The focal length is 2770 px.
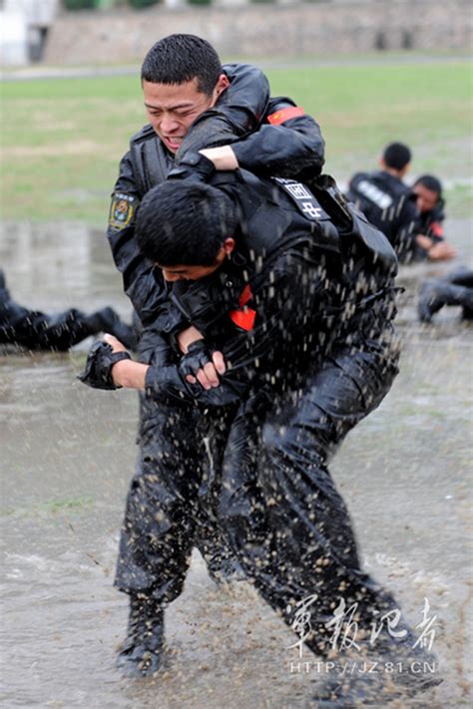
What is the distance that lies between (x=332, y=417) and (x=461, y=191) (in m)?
22.7

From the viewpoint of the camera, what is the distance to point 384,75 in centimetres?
7894

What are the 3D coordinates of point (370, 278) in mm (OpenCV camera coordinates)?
(405, -229, 8367)

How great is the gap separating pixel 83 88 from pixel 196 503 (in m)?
64.9

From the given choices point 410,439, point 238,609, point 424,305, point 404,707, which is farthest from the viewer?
point 424,305

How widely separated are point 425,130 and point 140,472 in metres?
36.0

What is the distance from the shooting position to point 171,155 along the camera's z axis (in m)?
8.55

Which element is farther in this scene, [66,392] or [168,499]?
[66,392]

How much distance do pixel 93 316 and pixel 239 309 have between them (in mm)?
8063

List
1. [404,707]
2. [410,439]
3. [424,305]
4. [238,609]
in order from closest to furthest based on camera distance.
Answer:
[404,707] → [238,609] → [410,439] → [424,305]

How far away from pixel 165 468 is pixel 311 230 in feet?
3.45

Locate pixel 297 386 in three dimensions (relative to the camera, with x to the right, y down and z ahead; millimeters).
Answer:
(179, 93, 8070)

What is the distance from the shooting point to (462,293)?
17.9 meters

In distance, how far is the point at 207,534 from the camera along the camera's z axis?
30.6 ft

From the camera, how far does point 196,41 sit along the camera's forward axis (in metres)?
8.45

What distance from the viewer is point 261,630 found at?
8.98 metres

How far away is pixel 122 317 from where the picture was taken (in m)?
18.0

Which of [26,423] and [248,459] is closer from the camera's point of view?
[248,459]

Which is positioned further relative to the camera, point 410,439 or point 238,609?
point 410,439

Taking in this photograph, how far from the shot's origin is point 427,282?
18.2 metres

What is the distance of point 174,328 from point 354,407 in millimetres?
631

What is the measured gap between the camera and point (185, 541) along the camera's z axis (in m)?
8.55

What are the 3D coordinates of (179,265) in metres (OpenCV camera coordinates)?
(-0.15, -0.24, 7.46)
